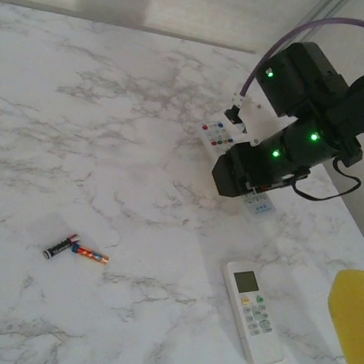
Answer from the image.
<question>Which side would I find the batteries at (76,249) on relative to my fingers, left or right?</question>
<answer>Left.</answer>
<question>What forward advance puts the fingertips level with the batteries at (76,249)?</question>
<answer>8.9 in.</answer>
